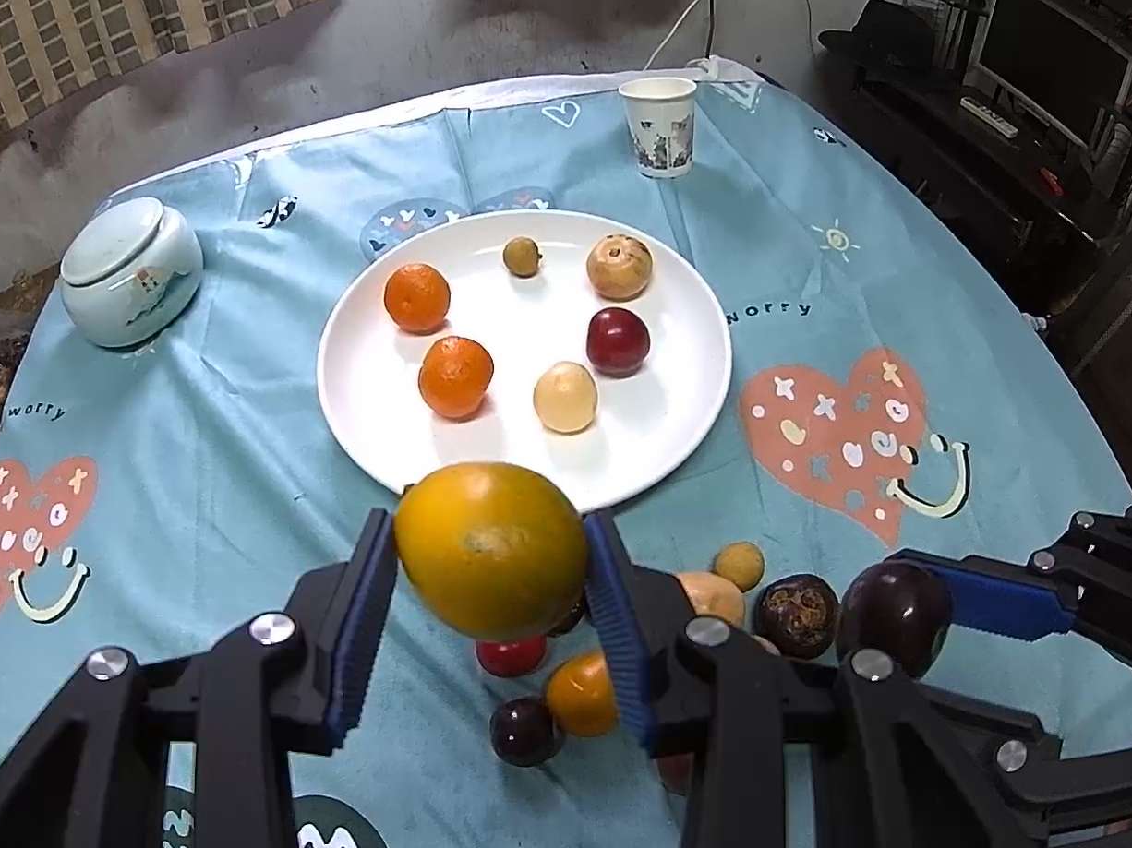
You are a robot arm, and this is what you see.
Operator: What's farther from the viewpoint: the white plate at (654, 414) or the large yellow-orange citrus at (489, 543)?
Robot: The white plate, it's more distant.
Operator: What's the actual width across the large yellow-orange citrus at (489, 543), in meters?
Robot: It's about 0.038 meters across.
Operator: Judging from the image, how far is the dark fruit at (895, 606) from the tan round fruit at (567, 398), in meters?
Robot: approx 0.222 meters
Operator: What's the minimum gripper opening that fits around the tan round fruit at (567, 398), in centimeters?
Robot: 3.5 centimeters, roughly.
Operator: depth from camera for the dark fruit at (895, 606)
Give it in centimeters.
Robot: Roughly 9.0 centimeters from the viewpoint.
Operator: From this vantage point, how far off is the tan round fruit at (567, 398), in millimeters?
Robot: The depth is 305 millimeters.
